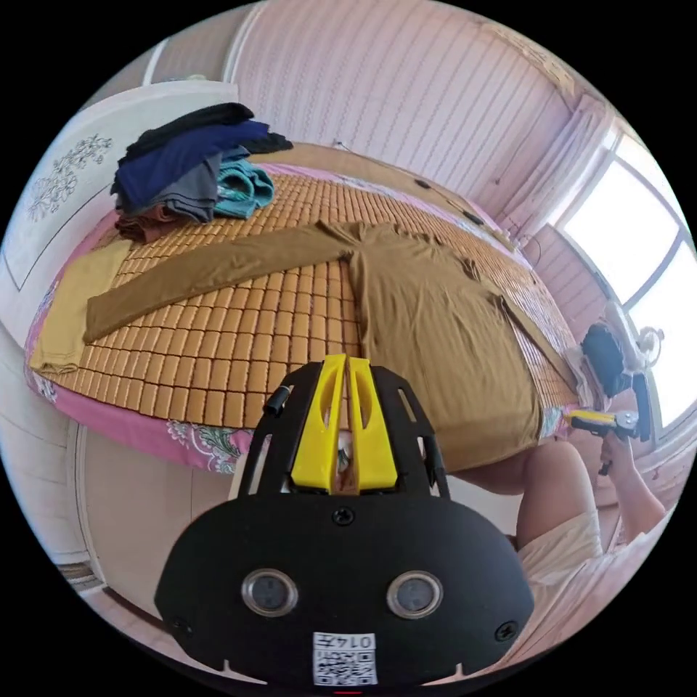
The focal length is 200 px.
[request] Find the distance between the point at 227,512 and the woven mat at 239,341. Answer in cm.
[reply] 26.6 cm
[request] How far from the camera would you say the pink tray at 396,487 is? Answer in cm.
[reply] No pink tray in view, so I can't say.
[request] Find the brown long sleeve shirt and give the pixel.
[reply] 435,319
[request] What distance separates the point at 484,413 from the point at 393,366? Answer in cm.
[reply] 21.4 cm
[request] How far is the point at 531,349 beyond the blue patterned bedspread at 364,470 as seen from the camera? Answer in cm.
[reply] I can't see the blue patterned bedspread here.
